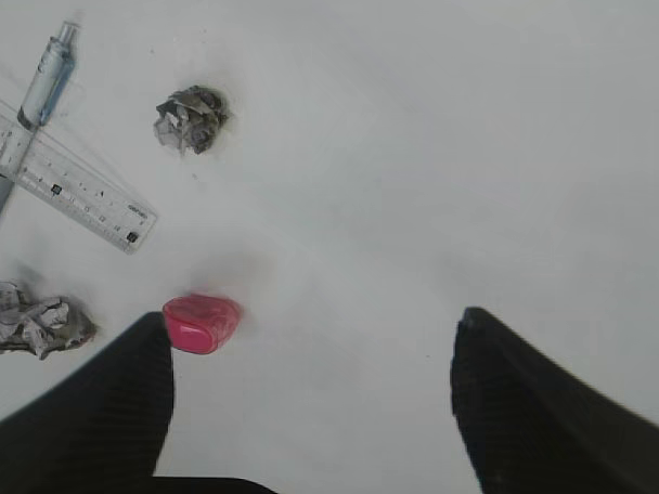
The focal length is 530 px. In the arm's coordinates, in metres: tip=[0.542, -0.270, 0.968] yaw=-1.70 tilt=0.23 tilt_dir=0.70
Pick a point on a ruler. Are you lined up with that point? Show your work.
Ruler: at (72, 187)
Going straight down, the gripper lands at: (359, 174)
Offset right in the image ≈ -0.164 m
Offset up in the image ≈ -0.011 m
Image right, in the arm's axes = (cos(yaw), sin(yaw)) = (cos(-1.70), sin(-1.70)) = (-0.129, -0.992)
Image up, in the arm's axes = (-sin(yaw), cos(yaw)) = (0.992, -0.129)
Move = offset right × image right + offset up × image up = -0.164 × (-0.129, -0.992) + (-0.011) × (0.992, -0.129) = (0.010, 0.164) m
Target = tip + move = (0.542, -0.270) + (0.010, 0.164) = (0.552, -0.106) m
Distance to move = √(0.010² + 0.164²) = 0.164 m
Lined up (within 0.02 m)? 0.164 ≥ 0.02, so no
